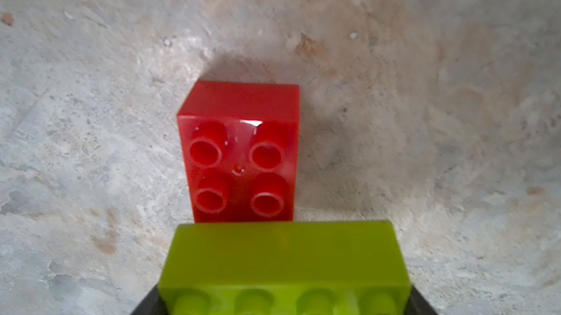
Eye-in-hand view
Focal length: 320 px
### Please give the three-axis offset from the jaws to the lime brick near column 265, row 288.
0.4 cm to the left, 1.8 cm up and 1.1 cm back.

